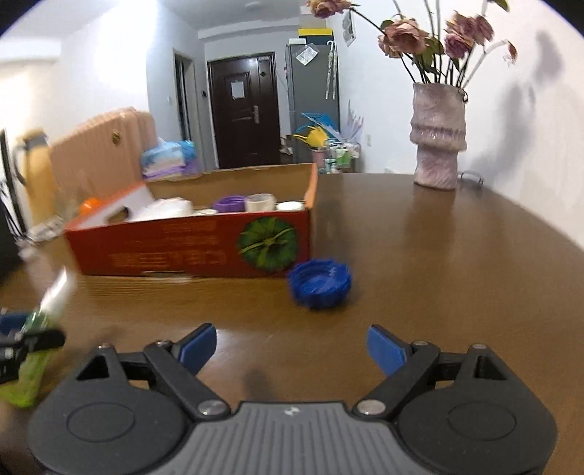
Of the two, the blue cap and the purple lid, the farther is the purple lid.
Side to side, the width of the blue cap is about 5.4 centimeters.
